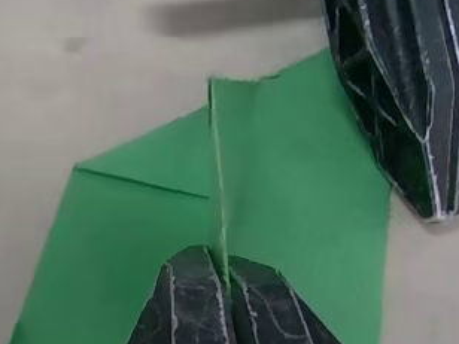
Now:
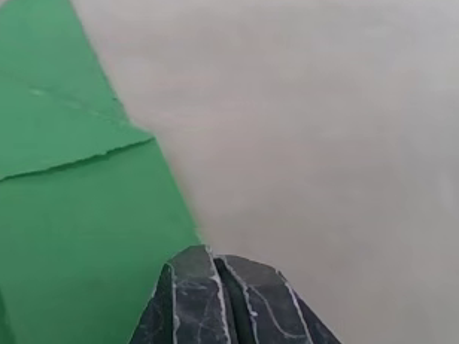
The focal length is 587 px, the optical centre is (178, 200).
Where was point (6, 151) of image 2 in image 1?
[259, 171]
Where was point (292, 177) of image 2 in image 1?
out of view
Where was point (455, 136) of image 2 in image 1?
out of view
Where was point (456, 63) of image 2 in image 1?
out of view
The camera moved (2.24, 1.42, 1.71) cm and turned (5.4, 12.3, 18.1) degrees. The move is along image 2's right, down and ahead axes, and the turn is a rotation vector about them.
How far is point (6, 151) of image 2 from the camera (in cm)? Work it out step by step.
In image 1: (259, 171)
Lens distortion: small
Without the rotation = (259, 171) rotated by (-5.4, -12.3, -18.1) degrees = (130, 222)
Parallax in x = 130 - 6 = 124 px
Pixels from centre = 130 - 178 = -48 px
Depth = (focal length · move right - pixels from centre · move ahead) / parallax = (587 · 2.24 - (-48) · 1.71) / 124 = (1314.88 - (-82.08)) / 124 = 1396.96 / 124 = 11.3 cm
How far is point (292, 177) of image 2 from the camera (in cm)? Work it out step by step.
In image 1: out of view, so can't triangulate
Depth by eye ≈ 11.0 cm
